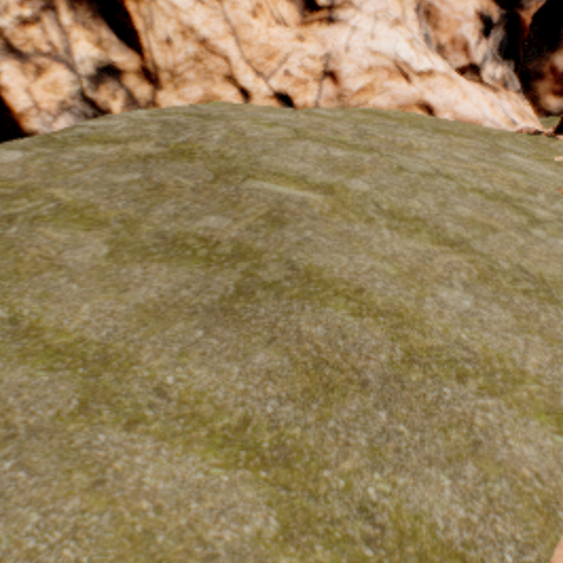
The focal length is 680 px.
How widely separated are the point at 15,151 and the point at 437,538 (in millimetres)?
15482

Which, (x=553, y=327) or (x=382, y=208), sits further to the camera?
(x=382, y=208)

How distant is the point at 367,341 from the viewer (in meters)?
9.95

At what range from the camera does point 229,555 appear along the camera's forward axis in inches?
283

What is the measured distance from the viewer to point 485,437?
8.50 meters

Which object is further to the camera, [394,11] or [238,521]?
[394,11]

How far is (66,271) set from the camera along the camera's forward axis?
1292 centimetres

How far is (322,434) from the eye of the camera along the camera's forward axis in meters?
8.77

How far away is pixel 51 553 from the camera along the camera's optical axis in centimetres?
726

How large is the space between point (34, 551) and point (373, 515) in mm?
3332

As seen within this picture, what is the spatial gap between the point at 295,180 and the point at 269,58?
12320 mm

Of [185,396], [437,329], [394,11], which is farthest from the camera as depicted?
[394,11]

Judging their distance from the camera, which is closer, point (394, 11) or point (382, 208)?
point (382, 208)

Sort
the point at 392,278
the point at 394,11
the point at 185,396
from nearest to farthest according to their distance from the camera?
1. the point at 185,396
2. the point at 392,278
3. the point at 394,11

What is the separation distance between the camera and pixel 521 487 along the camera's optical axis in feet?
26.1

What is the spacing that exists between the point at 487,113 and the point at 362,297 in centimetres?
2004

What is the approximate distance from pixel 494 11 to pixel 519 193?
1934 cm

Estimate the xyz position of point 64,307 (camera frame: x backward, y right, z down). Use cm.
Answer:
(-1184, -333, 34)

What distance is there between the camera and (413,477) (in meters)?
8.16

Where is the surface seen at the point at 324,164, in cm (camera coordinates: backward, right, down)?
(-1592, 106, -280)

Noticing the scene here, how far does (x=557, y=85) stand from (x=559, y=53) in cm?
172

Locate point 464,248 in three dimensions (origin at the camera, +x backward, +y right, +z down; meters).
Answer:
(-12.70, 3.55, -0.63)

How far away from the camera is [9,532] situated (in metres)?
7.62
